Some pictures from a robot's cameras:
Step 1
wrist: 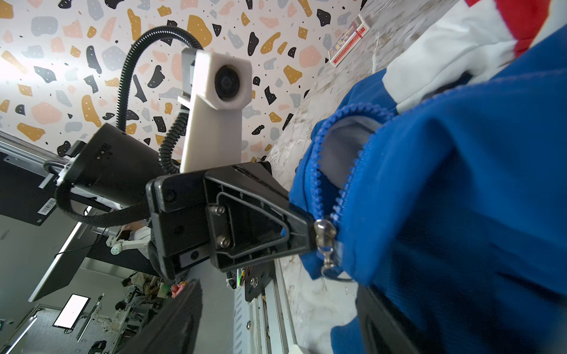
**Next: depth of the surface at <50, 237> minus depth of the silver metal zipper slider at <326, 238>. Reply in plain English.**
The front-to-back separation from the silver metal zipper slider at <326, 238> back to the surface at <50, 237> is 0.517 m.

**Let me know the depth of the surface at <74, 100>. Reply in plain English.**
The surface at <74, 100> is at a depth of 0.508 m.

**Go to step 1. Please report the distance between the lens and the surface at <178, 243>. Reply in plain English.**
The camera depth at the surface at <178, 243> is 0.130 m.

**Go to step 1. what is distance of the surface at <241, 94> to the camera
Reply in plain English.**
The camera depth at the surface at <241, 94> is 0.138 m.

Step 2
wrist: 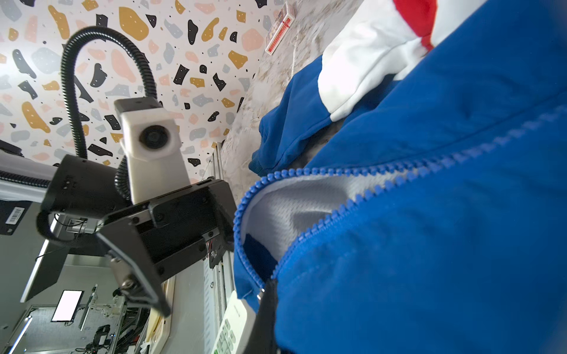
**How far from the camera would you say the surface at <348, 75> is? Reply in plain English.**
Relative to the camera, the surface at <348, 75> sits at a depth of 0.154 m.

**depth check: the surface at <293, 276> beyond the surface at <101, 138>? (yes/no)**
no

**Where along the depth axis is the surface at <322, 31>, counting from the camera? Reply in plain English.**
From the lens, the surface at <322, 31> is about 0.305 m away.

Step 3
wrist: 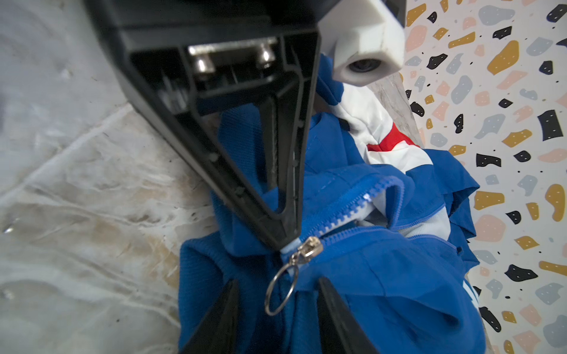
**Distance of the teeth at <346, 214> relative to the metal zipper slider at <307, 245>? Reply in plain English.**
Straight-line distance, the metal zipper slider at <307, 245> to the teeth at <346, 214>: 0.023 m.

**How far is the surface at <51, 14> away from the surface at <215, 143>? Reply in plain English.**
The estimated distance from the surface at <215, 143> to the surface at <51, 14> is 0.143 m.

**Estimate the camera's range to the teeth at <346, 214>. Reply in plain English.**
The teeth at <346, 214> is at a depth of 0.094 m.

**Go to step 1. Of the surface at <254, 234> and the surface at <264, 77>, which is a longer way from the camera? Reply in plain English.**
Measured from the camera, the farther of the surface at <254, 234> and the surface at <264, 77> is the surface at <264, 77>.

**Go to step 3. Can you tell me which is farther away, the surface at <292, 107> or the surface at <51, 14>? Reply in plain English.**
Between the surface at <292, 107> and the surface at <51, 14>, the object deeper in the scene is the surface at <51, 14>.

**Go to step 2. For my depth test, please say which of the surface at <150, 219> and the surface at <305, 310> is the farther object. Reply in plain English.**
Out of the surface at <150, 219> and the surface at <305, 310>, the one further from the camera is the surface at <150, 219>.

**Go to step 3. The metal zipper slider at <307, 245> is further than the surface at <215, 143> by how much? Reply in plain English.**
The offset in depth of the metal zipper slider at <307, 245> relative to the surface at <215, 143> is 0.030 m.

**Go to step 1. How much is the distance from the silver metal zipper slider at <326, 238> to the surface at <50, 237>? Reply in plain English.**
Between the silver metal zipper slider at <326, 238> and the surface at <50, 237>, the distance is 0.894 m.

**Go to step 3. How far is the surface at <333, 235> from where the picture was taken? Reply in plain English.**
The depth of the surface at <333, 235> is 0.103 m.

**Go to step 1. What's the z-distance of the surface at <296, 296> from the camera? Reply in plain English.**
The picture puts the surface at <296, 296> at a depth of 0.234 m.

